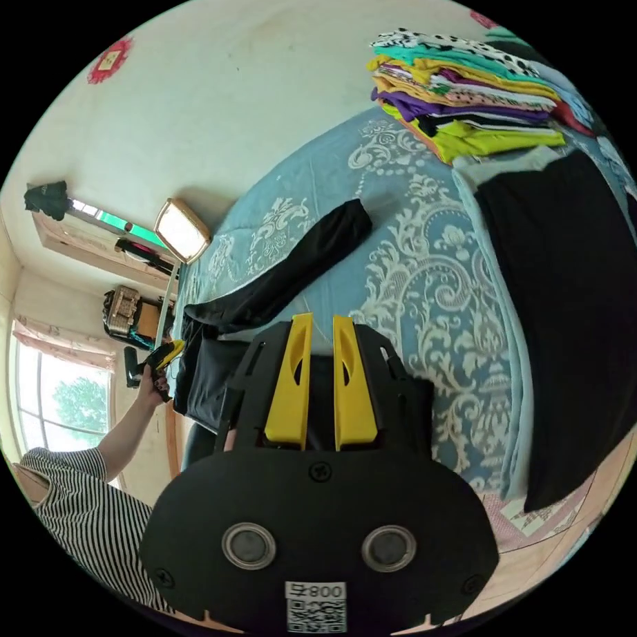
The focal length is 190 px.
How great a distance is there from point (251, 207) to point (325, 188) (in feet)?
1.173

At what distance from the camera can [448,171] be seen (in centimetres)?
21.5

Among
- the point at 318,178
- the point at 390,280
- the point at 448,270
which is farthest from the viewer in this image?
the point at 318,178

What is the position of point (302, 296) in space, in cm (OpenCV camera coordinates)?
(-2.9, -3.9, 34.1)

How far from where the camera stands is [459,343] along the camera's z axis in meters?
0.175

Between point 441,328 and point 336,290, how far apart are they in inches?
6.42

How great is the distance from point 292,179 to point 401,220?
0.411 meters

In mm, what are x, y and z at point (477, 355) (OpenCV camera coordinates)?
(167, 38, 159)

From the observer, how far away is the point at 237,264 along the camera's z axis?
563mm

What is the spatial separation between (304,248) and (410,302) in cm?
19.1

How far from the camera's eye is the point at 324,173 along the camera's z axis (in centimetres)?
40.9

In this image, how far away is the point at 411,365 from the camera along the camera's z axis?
20.3 centimetres

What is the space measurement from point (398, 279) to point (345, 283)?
3.26 inches

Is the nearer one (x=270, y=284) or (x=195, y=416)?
(x=270, y=284)

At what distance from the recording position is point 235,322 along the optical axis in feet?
1.343

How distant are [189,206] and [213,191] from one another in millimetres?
168

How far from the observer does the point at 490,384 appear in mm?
143

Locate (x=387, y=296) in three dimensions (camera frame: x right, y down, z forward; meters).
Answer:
(0.091, -0.030, 0.243)

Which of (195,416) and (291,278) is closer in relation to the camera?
(291,278)

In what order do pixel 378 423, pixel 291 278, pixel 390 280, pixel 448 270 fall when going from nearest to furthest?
pixel 378 423 < pixel 448 270 < pixel 390 280 < pixel 291 278

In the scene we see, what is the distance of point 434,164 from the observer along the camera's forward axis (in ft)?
0.762

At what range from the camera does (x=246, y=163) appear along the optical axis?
0.590 metres

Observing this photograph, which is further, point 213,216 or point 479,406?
point 213,216
